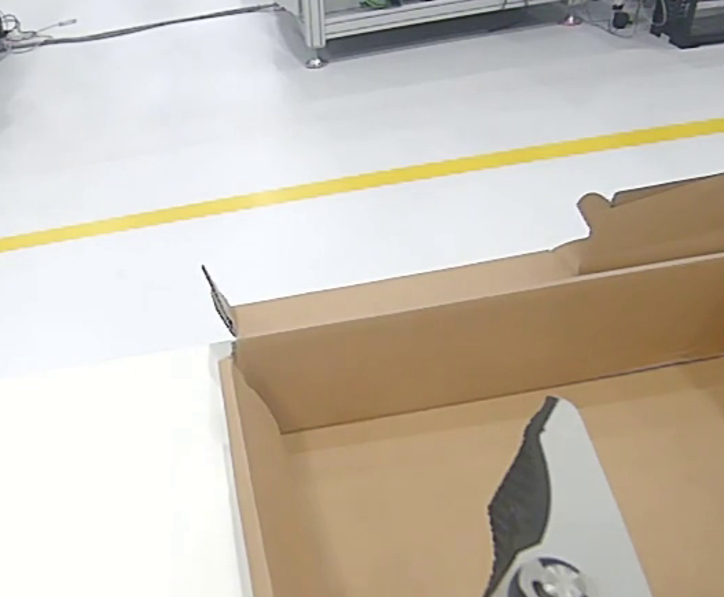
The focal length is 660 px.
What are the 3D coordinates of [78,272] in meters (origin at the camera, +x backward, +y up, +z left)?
(-1.858, 0.088, 0.831)

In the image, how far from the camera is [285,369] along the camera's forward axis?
0.393m

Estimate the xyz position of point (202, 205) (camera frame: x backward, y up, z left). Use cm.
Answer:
(-215.2, 31.2, 51.5)

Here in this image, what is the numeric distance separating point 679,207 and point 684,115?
2.242m

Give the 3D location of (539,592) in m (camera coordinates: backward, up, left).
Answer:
(-0.087, -0.037, -0.022)

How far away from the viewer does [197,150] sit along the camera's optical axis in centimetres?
248.7

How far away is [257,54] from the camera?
3.284 metres

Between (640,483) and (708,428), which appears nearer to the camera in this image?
(640,483)

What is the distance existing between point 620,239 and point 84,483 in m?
0.445

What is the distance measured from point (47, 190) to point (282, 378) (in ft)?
7.397

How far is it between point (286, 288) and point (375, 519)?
57.07 inches

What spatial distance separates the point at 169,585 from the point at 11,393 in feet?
0.685

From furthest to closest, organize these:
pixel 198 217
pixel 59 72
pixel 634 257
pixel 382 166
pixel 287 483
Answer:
pixel 59 72 → pixel 382 166 → pixel 198 217 → pixel 634 257 → pixel 287 483

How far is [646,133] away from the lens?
2404mm

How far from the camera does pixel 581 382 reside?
439 millimetres

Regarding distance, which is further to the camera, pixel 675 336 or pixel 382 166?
pixel 382 166

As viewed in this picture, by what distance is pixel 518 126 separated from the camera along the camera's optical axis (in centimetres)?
249.5

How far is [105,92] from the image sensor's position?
3.054m

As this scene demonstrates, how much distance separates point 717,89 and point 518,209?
1101mm

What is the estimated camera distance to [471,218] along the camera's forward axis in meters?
2.028

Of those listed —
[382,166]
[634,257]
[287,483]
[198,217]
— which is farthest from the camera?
[382,166]

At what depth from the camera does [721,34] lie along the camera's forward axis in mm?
3051

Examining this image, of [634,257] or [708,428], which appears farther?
[634,257]
